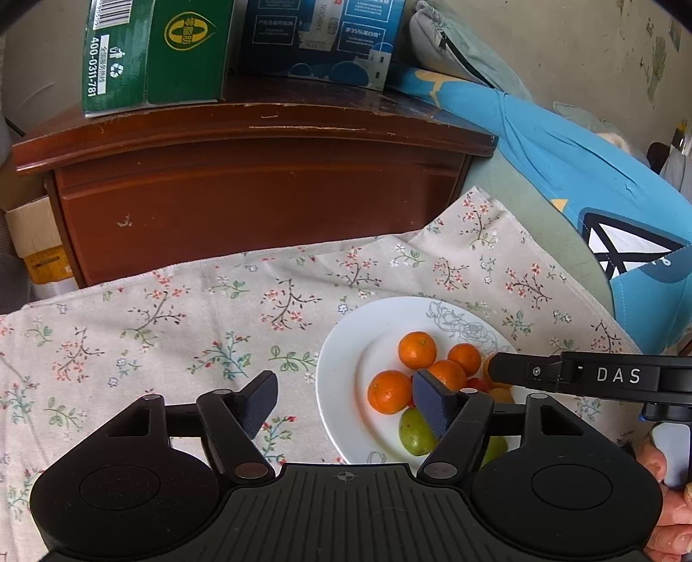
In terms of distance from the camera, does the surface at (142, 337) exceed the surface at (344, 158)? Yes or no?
no

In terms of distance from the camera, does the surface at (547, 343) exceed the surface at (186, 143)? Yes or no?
yes

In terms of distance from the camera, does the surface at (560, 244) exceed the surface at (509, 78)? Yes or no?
no

